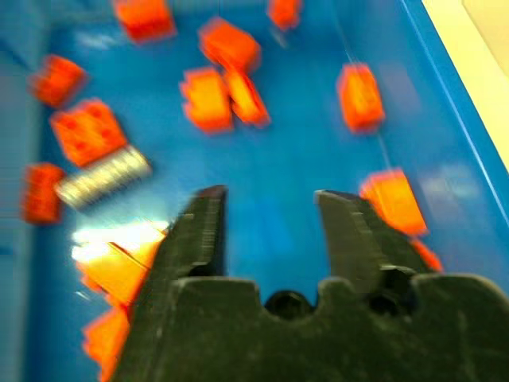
The actual length of the battery is close to 2 in.
